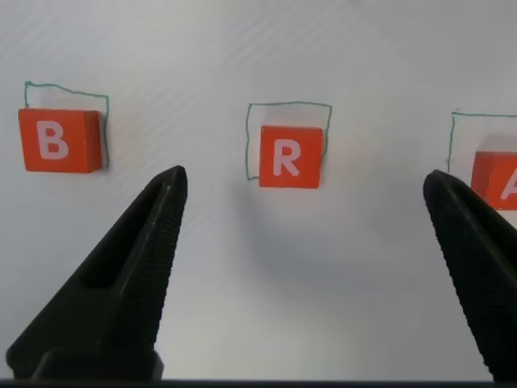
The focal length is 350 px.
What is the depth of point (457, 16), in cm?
16.9
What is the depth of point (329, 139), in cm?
18.1
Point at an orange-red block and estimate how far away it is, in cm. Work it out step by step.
Location: (508, 176)
Edge pixels: (507, 209), (509, 153)
Size in the image = sqrt((509 - 507)^2 + (209 - 153)^2) = 56 px
Actual size: about 2.9 cm
Distance = focal length * actual size / size in the image = 350 * 2.9 / 56 = 18.1 cm
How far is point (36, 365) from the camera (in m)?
0.06
